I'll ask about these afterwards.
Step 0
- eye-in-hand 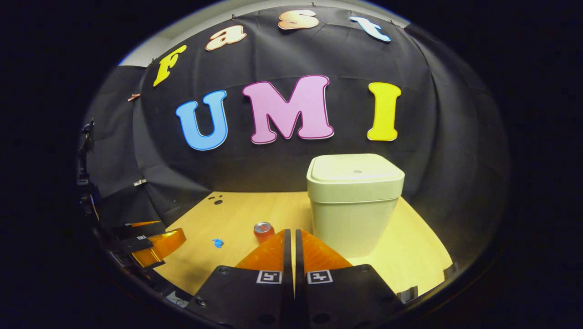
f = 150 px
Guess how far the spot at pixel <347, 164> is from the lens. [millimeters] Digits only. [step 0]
310
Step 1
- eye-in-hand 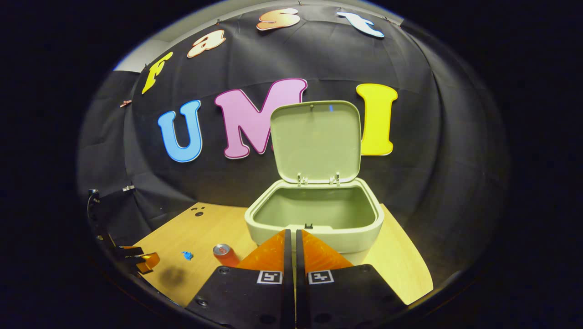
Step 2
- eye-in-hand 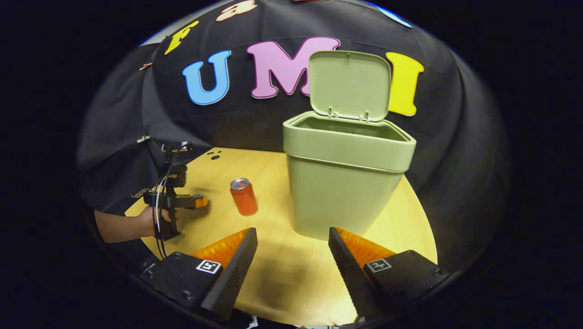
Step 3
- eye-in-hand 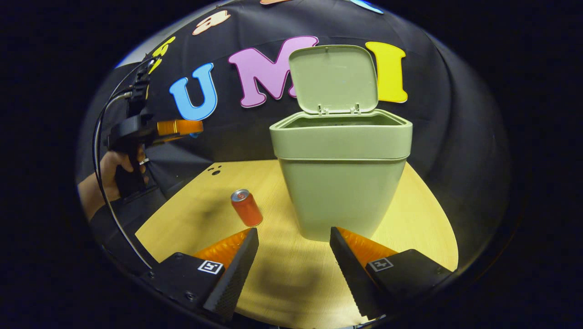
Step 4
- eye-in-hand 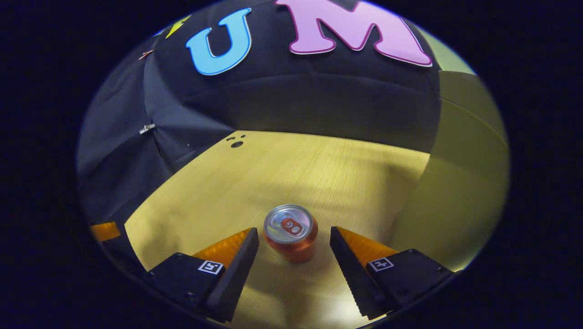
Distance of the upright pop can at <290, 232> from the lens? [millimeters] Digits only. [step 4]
130
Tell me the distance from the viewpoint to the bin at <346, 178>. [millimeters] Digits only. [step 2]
191
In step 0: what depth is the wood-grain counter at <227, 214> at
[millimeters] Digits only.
625
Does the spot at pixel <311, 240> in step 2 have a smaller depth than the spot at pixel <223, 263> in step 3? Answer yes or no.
no
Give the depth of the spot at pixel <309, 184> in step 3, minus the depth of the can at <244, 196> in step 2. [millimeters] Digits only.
-160
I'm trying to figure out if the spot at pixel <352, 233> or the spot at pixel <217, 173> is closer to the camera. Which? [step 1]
spot at pixel <352, 233>
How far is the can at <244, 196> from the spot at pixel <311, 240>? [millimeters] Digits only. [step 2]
214
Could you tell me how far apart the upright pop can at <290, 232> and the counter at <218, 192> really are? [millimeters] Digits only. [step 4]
288
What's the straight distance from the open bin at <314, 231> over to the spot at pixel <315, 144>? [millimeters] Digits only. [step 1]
201
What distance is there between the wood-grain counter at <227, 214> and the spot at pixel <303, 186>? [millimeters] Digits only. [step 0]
409
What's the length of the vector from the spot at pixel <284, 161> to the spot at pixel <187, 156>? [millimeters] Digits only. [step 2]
689
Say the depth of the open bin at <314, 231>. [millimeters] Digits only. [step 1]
153
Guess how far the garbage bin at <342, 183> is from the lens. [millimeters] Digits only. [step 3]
184
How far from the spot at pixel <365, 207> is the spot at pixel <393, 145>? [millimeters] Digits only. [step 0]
493
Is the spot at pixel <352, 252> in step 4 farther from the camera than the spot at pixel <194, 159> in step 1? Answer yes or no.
no
